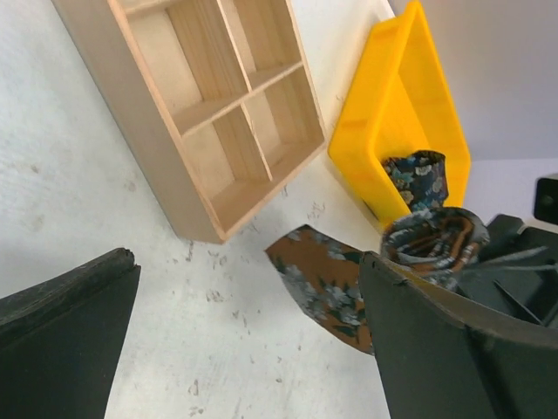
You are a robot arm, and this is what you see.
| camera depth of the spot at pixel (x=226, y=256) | 33.9 centimeters. |
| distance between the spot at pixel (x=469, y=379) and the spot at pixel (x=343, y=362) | 48.8 centimeters. |
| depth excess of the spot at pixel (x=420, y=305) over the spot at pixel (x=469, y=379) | 2.1 centimeters. |
